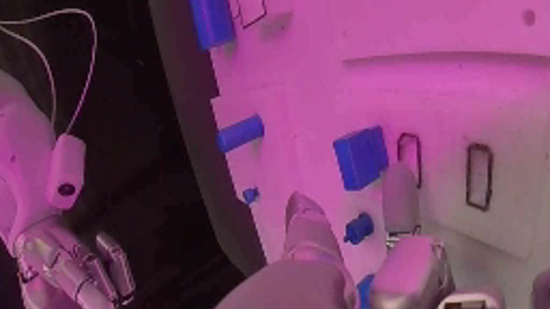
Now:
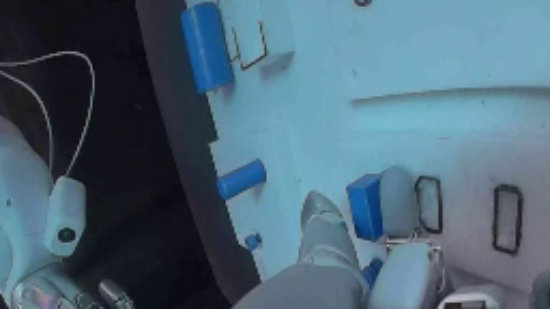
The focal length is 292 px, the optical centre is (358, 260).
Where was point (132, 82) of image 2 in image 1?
[136, 38]
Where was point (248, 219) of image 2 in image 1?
[246, 173]
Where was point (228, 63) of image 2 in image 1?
[230, 21]
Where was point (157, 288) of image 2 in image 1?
[158, 243]
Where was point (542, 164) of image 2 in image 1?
[511, 125]
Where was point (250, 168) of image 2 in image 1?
[249, 122]
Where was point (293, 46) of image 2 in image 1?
[291, 7]
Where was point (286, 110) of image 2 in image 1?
[284, 68]
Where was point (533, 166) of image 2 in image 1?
[503, 127]
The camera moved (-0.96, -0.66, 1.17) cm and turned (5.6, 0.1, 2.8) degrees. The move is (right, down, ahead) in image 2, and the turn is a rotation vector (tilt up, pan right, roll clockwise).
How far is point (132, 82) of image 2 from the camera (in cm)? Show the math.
Same point in image 1: (136, 38)
Lens distortion: too large to triangulate
Depth by eye ≈ 65.1 cm
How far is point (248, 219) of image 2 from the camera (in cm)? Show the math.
Same point in image 1: (246, 173)
Lens distortion: too large to triangulate
Depth by eye ≈ 28.2 cm
